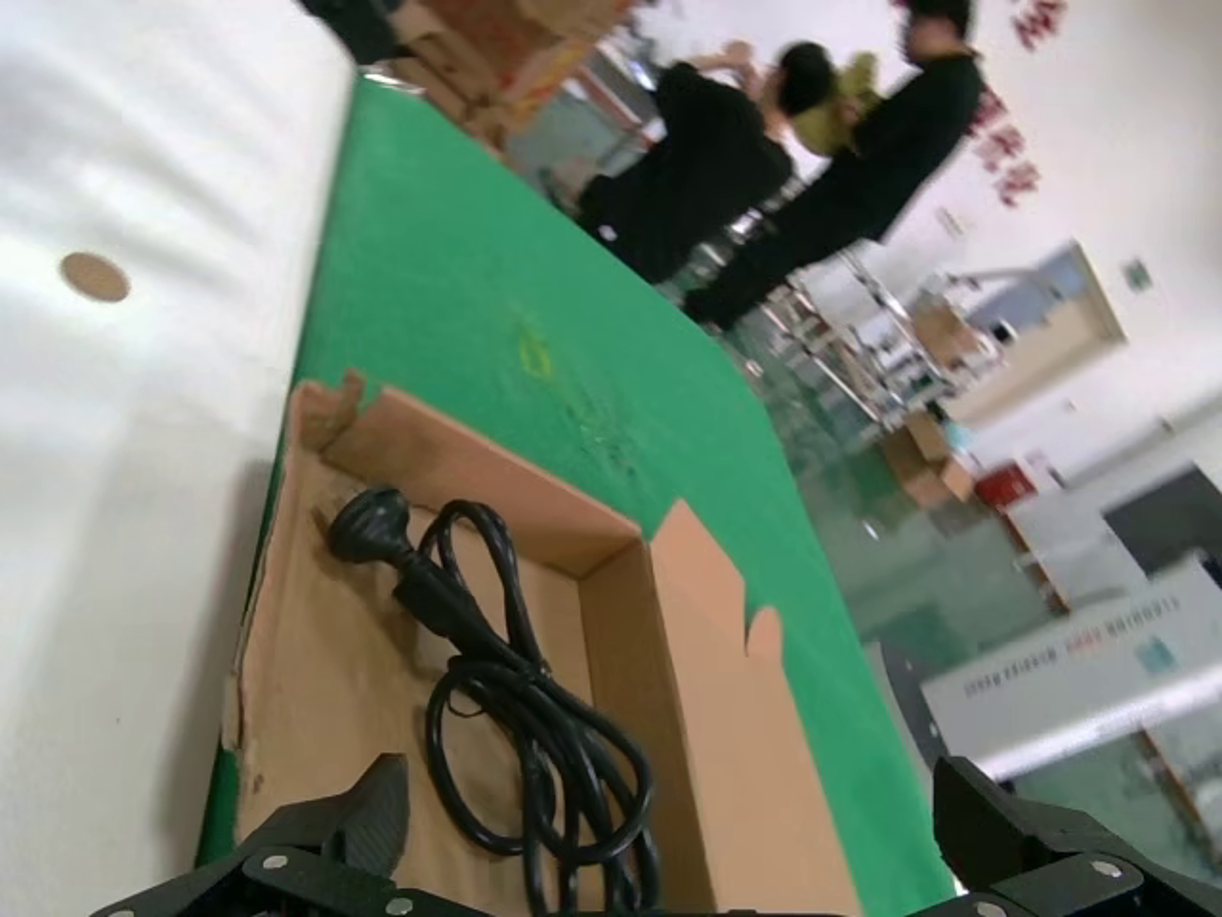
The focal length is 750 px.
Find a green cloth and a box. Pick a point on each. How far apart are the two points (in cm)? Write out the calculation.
Green cloth: at (461, 291), depth ≈ 55.0 cm
Box: at (930, 476), depth ≈ 521.7 cm
Difference in the image plane ≈ 233.0 cm
Depth difference = 521.7 - 55.0 = 466.7 cm
Total distance = sqrt(difference in the image plane^2 + depth difference^2) = sqrt(233.0^2 + 466.7^2) = 521.6 cm
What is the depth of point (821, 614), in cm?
70.7
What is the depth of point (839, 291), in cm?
503.3
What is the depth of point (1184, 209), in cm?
496.6
